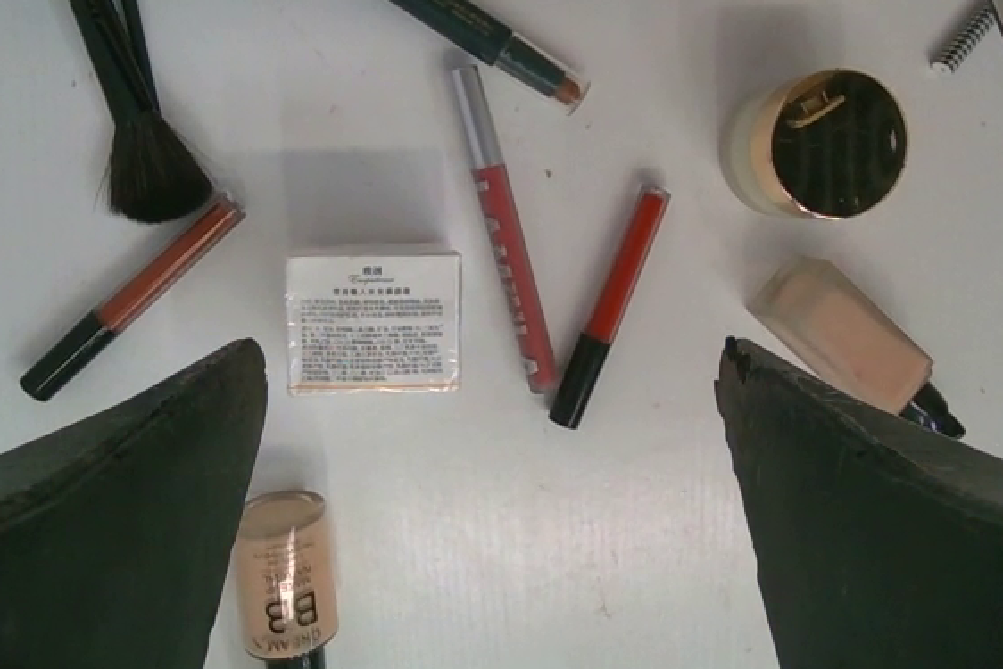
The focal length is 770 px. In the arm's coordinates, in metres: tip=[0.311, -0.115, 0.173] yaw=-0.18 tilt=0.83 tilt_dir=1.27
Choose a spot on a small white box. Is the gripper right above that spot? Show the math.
Small white box: at (370, 300)
Where the gripper would land: (451, 297)
Offset right in the picture ≈ -0.026 m
Offset up in the picture ≈ -0.001 m
Picture right, in the arm's axes = (cos(yaw), sin(yaw)) = (cos(-0.18), sin(-0.18)) = (0.984, -0.179)
Picture up, in the arm's axes = (-sin(yaw), cos(yaw)) = (0.179, 0.984)
Move = offset right × picture right + offset up × picture up = -0.026 × (0.984, -0.179) + (-0.001) × (0.179, 0.984) = (-0.026, 0.004) m
New position = tip + move = (0.311, -0.115) + (-0.026, 0.004) = (0.285, -0.111) m
Length of the move = √((-0.026)² + 0.004²) = 0.026 m
Lined up (within 0.02 m)? 0.026 ≥ 0.02, so no
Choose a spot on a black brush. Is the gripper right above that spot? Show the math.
Black brush: at (161, 188)
Where the gripper would land: (451, 297)
Offset right in the picture ≈ -0.103 m
Offset up in the picture ≈ 0.038 m
Picture right, in the arm's axes = (cos(yaw), sin(yaw)) = (cos(-0.18), sin(-0.18)) = (0.984, -0.179)
Picture up, in the arm's axes = (-sin(yaw), cos(yaw)) = (0.179, 0.984)
Move = offset right × picture right + offset up × picture up = -0.103 × (0.984, -0.179) + 0.038 × (0.179, 0.984) = (-0.095, 0.056) m
New position = tip + move = (0.311, -0.115) + (-0.095, 0.056) = (0.216, -0.059) m
Length of the move = √((-0.095)² + 0.056²) = 0.110 m
Lined up (within 0.02 m)? 0.110 ≥ 0.02, so no
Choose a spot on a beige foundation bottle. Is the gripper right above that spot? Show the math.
Beige foundation bottle: at (281, 555)
Where the gripper would land: (451, 297)
Offset right in the picture ≈ -0.062 m
Offset up in the picture ≈ -0.096 m
Picture right, in the arm's axes = (cos(yaw), sin(yaw)) = (cos(-0.18), sin(-0.18)) = (0.984, -0.179)
Picture up, in the arm's axes = (-sin(yaw), cos(yaw)) = (0.179, 0.984)
Move = offset right × picture right + offset up × picture up = -0.062 × (0.984, -0.179) + (-0.096) × (0.179, 0.984) = (-0.078, -0.083) m
New position = tip + move = (0.311, -0.115) + (-0.078, -0.083) = (0.233, -0.198) m
Length of the move = √((-0.078)² + (-0.083)²) = 0.114 m
Lined up (within 0.02 m)? 0.114 ≥ 0.02, so no
